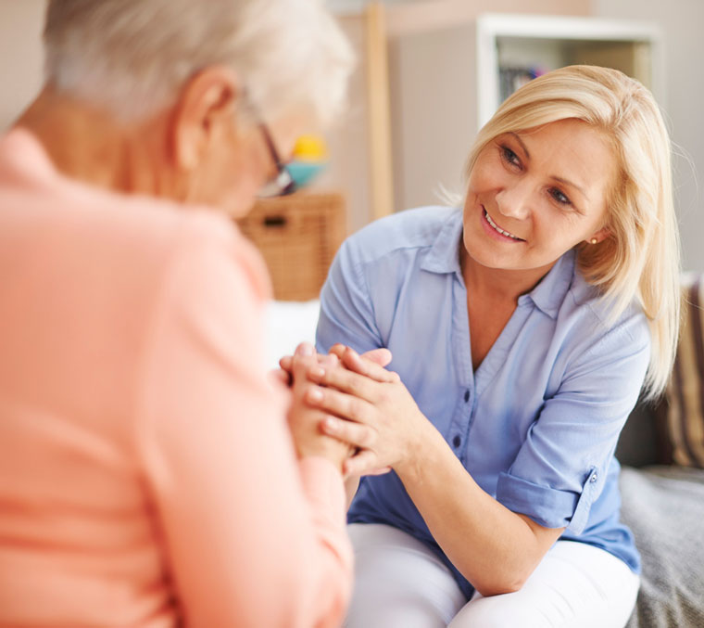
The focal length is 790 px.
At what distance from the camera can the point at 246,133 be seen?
748mm

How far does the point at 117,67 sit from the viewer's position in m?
0.70

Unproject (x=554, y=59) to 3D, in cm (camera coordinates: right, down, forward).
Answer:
(98, -123, 385)

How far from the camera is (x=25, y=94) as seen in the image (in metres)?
3.21

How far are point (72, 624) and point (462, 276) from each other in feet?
3.15

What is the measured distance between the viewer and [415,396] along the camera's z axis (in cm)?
142

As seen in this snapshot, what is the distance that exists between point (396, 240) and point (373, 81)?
267 centimetres

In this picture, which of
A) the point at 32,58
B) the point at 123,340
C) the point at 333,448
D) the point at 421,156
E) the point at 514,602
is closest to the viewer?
the point at 123,340

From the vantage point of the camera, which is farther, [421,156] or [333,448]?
[421,156]

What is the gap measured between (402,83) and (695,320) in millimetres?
2458

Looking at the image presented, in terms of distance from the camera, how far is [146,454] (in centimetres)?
59

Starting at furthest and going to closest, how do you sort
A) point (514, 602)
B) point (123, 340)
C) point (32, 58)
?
point (32, 58)
point (514, 602)
point (123, 340)

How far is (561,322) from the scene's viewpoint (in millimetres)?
1351

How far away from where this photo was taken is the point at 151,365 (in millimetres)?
582

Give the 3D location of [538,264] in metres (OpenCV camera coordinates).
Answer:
(0.32, -0.08, 1.34)

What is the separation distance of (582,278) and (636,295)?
10 cm

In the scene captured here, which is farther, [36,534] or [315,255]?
[315,255]

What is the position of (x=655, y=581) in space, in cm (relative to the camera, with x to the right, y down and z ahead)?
(59, 52, 153)

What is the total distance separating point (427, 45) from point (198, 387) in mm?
3613

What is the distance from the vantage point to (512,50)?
3738 mm

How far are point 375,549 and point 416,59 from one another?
3112mm

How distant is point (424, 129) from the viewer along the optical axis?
158 inches

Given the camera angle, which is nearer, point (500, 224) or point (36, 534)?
point (36, 534)
